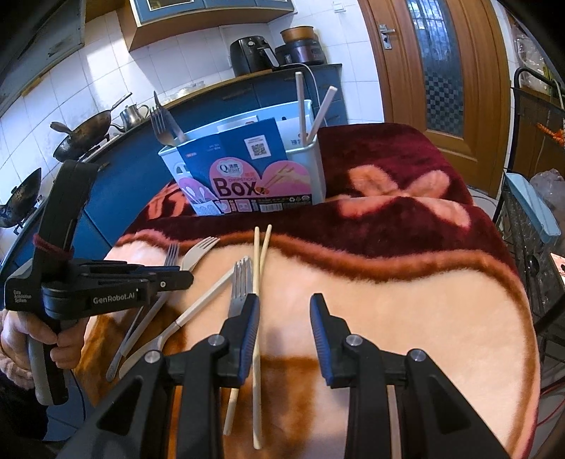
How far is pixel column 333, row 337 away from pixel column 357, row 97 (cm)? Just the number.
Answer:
160.5
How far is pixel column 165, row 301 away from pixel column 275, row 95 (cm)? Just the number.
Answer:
105.2
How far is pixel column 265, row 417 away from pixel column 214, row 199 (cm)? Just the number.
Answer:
23.6
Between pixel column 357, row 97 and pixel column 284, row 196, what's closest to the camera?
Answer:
pixel column 284, row 196
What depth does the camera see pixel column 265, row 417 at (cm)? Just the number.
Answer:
10.0
